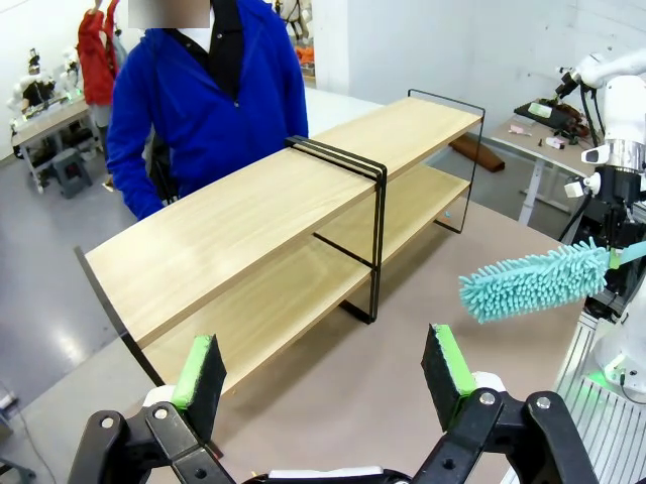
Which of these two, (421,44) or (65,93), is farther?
(65,93)

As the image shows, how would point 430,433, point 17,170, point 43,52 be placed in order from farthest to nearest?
point 17,170
point 43,52
point 430,433

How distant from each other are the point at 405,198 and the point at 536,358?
46.3 centimetres

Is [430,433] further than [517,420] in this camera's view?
Yes

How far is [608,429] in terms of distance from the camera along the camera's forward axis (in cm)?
60.8

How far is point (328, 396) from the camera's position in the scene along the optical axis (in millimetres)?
630

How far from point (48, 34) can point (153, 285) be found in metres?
4.487

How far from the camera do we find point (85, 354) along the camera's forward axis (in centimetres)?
163.2

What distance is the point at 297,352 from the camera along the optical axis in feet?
2.319

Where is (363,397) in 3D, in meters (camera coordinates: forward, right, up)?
(0.626, 0.075, -0.274)

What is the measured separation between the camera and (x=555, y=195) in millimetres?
2675

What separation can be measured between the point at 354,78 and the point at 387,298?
1661 mm

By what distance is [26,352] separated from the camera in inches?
63.03

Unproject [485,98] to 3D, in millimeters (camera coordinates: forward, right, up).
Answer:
(3126, 1580, 1453)

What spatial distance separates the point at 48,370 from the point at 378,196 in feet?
6.604

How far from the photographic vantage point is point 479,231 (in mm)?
968

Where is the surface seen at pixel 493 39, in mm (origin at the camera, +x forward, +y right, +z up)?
(2733, 1566, 1910)

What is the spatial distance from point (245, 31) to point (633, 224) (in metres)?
0.829

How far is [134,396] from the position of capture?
62.0cm

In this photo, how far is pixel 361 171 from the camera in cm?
54.6

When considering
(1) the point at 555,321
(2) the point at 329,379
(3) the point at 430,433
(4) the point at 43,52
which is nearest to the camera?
(3) the point at 430,433

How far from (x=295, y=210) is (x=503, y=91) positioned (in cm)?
335.2

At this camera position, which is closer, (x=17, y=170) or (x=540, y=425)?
(x=540, y=425)
